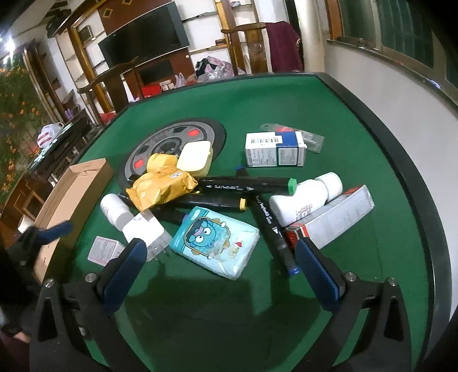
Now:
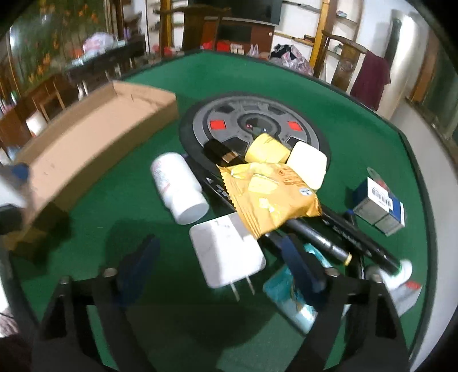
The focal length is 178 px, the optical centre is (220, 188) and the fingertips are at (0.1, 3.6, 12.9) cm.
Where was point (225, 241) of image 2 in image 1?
[139, 226]
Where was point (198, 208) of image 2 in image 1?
[125, 216]
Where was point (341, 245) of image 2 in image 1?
[233, 196]
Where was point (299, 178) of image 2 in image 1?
[175, 169]
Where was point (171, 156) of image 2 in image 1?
[107, 196]
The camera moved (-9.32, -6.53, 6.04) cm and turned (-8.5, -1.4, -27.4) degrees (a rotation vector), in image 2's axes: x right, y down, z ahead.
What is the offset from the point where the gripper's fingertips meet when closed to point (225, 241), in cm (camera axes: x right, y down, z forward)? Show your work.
Same point in image 1: (139, 226)
Lens distortion: too large to triangulate
Depth by eye ≈ 12.5 cm
Right of the camera = (x - centre x) × depth / focal length = (225 - 220) × 12.5 / 178 = 0.4 cm
Down from the camera = (y - centre y) × depth / focal length = (241 - 188) × 12.5 / 178 = 3.7 cm
Offset = (right, down, depth) - fingertips = (0.4, 3.7, 12.5) - (0.1, 3.6, 12.9) = (0.3, 0.1, -0.4) cm
Between the fingers? yes
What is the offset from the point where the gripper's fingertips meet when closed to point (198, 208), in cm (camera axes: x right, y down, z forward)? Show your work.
Same point in image 1: (125, 216)
Lens distortion: too large to triangulate
Depth by eye ≈ 14.0 cm
Right of the camera = (x - centre x) × depth / focal length = (198 - 220) × 14.0 / 178 = -1.7 cm
Down from the camera = (y - centre y) × depth / focal length = (208 - 188) × 14.0 / 178 = 1.6 cm
Offset = (right, down, depth) - fingertips = (-1.7, 1.6, 14.0) - (0.1, 3.6, 12.9) = (-1.8, -2.0, 1.1) cm
Between the fingers? no
